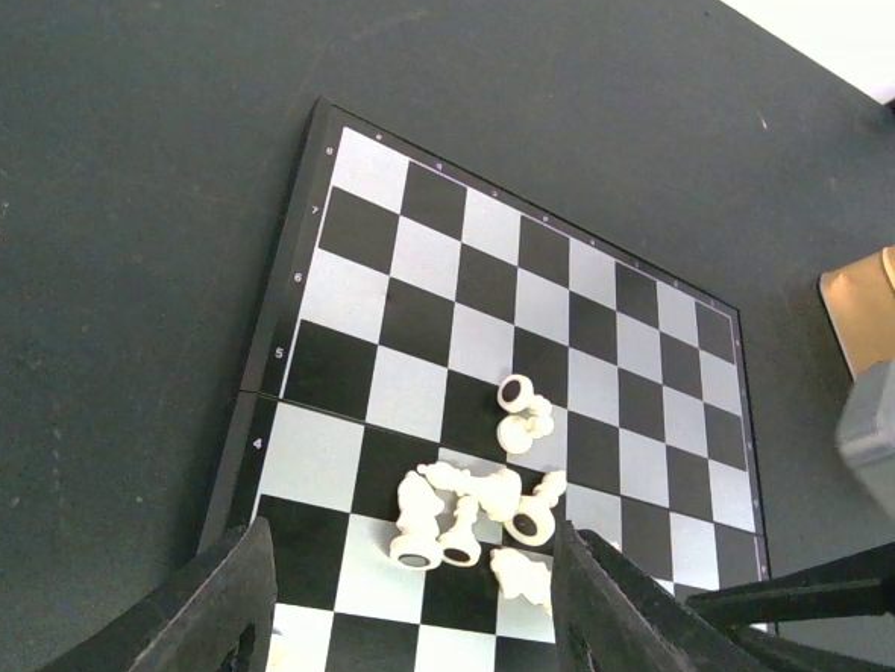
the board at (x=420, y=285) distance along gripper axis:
16.6 centimeters.
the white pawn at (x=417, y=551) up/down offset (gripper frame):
Down by 7.0 centimeters.
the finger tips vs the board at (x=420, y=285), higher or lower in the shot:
Lower.
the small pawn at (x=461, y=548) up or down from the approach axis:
Down.
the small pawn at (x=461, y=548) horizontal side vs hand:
Right.
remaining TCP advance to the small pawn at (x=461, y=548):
8.2 centimeters.
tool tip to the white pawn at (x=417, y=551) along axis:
7.5 centimeters.
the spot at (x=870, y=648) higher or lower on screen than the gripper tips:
Lower.
